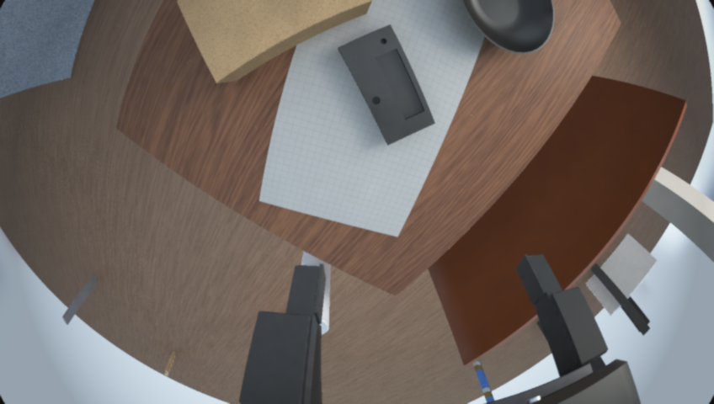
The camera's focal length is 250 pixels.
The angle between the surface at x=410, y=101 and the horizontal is 0 degrees.
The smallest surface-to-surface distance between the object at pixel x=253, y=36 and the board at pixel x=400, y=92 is 3.0 cm.
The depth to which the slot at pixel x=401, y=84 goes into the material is 0.6 cm.
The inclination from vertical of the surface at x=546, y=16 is 37 degrees.
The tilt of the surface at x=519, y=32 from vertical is 58 degrees.
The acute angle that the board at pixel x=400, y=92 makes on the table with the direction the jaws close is 63 degrees.
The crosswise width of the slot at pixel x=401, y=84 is 3.2 cm.
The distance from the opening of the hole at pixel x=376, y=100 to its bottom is 0.9 cm.
